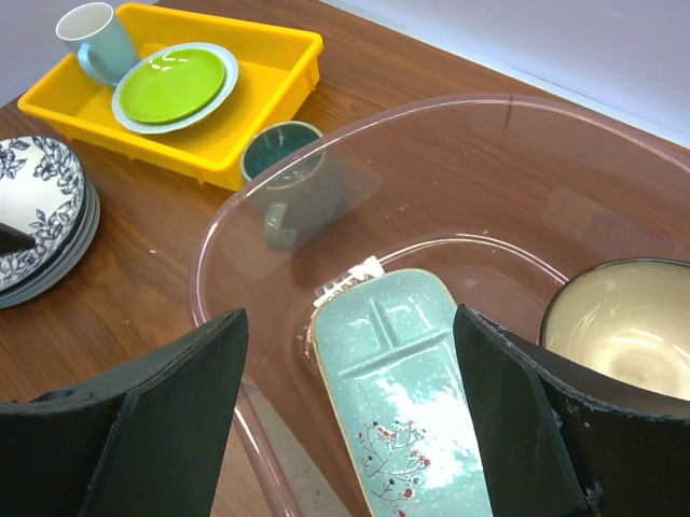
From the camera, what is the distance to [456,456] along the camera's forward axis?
346 mm

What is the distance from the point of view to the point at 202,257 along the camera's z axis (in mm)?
293

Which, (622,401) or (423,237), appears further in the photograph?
(423,237)

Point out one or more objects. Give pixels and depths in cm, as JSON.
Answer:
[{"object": "shallow tray", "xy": [275, 108], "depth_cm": 50.7}, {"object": "bowl", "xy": [632, 330], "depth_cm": 29.6}, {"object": "divided tray", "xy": [404, 409], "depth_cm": 36.6}, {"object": "bin", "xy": [453, 108], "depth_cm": 33.0}]

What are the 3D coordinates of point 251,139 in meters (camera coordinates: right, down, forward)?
(-0.108, -0.133, 0.448)

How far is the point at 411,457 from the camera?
348 millimetres

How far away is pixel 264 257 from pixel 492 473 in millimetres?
275

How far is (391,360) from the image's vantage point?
0.39 metres

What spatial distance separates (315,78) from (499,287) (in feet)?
1.23

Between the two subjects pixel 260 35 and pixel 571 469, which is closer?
pixel 571 469

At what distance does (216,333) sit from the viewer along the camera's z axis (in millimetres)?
116

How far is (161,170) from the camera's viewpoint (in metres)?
0.56

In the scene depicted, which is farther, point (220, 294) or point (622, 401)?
point (220, 294)

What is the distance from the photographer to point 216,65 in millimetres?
587

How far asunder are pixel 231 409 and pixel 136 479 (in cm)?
5.5

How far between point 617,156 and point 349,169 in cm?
20.1

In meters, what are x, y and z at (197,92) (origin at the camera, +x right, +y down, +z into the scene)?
(-0.212, -0.235, 0.572)

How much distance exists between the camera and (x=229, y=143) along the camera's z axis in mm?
565
